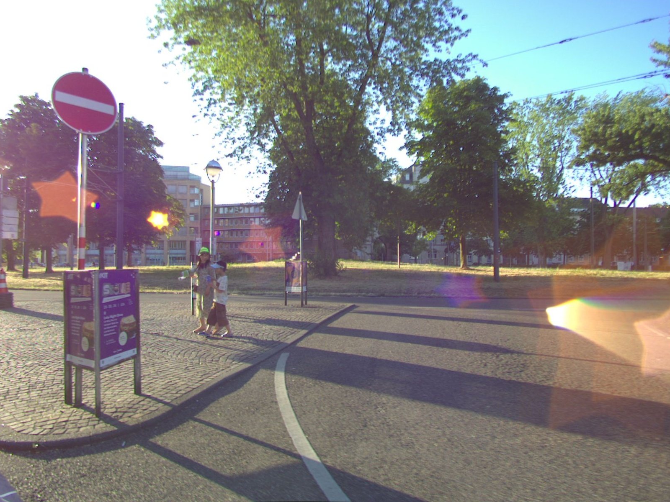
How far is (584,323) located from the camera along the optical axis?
354 inches

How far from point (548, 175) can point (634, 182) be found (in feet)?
61.0

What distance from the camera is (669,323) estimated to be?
362 inches

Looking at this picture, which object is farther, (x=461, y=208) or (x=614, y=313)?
(x=461, y=208)

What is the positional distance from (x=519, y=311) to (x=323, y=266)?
13479 mm

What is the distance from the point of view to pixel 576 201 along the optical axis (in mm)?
59545

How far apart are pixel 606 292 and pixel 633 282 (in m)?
5.00

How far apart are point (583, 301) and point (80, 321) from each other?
16.4 meters

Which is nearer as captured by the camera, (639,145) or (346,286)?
(346,286)

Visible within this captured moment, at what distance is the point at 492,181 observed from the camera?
29.1 meters

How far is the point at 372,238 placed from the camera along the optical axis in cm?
2409

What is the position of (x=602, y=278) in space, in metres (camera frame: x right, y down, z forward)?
(16.14, 1.62, 26.57)

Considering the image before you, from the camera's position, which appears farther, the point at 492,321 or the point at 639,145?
the point at 639,145

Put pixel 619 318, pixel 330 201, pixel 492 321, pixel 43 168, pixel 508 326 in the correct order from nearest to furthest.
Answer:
1. pixel 508 326
2. pixel 492 321
3. pixel 619 318
4. pixel 330 201
5. pixel 43 168

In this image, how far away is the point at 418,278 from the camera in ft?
84.8

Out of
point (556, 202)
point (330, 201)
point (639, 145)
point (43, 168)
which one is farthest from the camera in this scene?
point (556, 202)

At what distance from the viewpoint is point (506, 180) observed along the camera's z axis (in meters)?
30.5

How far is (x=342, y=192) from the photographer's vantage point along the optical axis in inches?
899

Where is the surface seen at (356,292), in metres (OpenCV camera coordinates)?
(1.02, 1.93, 20.05)

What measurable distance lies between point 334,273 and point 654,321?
17116mm

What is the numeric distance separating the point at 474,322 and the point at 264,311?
5075mm

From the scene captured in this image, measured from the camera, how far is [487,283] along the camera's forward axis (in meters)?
23.9

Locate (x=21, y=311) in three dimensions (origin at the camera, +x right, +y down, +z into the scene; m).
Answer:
(-8.89, 1.65, 11.25)
